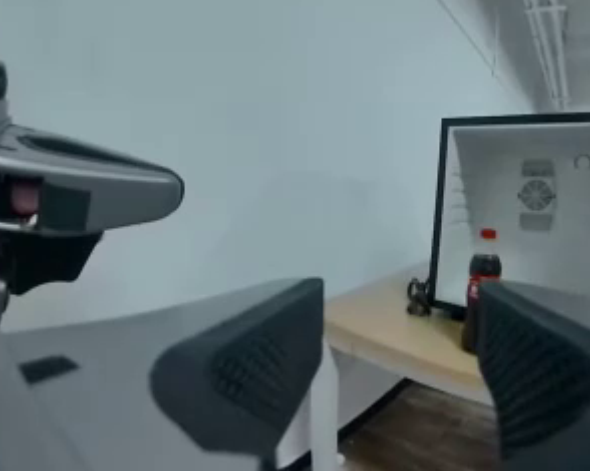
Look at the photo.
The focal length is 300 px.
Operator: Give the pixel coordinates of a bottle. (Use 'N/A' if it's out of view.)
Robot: column 486, row 267
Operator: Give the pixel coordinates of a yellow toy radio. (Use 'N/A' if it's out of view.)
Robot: N/A
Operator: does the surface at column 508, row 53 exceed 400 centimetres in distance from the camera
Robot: nope
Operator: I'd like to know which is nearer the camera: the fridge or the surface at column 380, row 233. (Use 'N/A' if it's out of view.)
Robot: fridge
